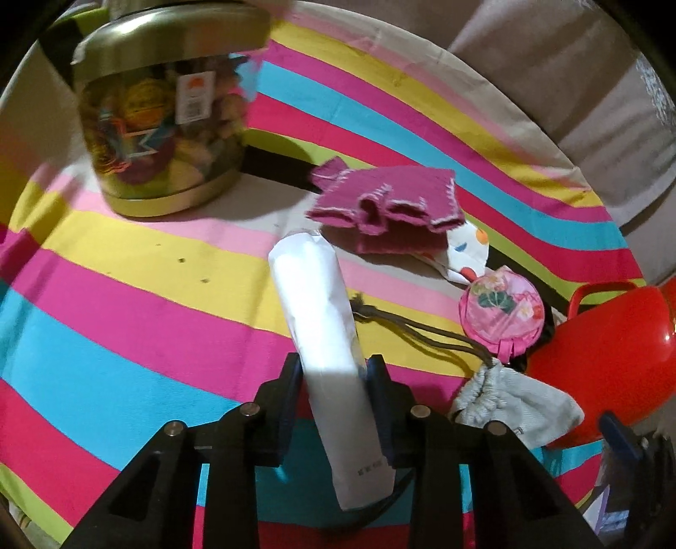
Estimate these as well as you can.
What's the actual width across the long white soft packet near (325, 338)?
Approximately 2.7 cm

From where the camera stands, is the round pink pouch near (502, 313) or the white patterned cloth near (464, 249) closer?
The round pink pouch

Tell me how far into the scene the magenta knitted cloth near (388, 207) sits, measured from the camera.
Approximately 14.5 cm

